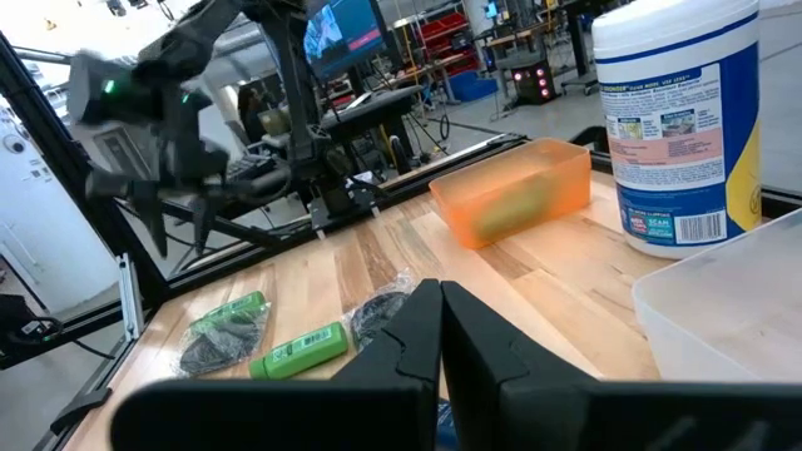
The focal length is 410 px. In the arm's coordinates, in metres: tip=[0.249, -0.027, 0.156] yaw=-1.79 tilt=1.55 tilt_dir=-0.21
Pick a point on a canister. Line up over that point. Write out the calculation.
Canister: pixel (677, 119)
Going straight down, the gripper lands: below the image
Gap right in the image ≈ 0.190 m
Gap up in the image ≈ 0.217 m
Image right, in the arm's axes = (cos(yaw), sin(yaw)) = (cos(-1.79), sin(-1.79)) = (-0.217, -0.976)
Image up, in the arm's axes = (-sin(yaw), cos(yaw)) = (0.976, -0.217)
Move = gap right × image right + gap up × image up = 0.190 × (-0.217, -0.976) + 0.217 × (0.976, -0.217) = (0.171, -0.233) m
New position = tip + move = (0.249, -0.027) + (0.171, -0.233) = (0.420, -0.260) m
Length of the move = √(0.171² + (-0.233)²) = 0.289 m
Lined up before the move (within 0.02 m)? 0.289 ≥ 0.02, so no
